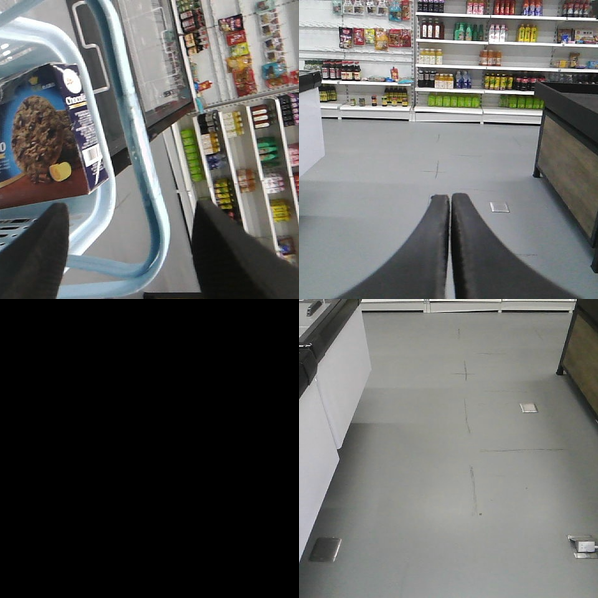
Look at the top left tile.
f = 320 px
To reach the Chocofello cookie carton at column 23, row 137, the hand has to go left.
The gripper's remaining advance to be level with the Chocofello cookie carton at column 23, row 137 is 19 cm.
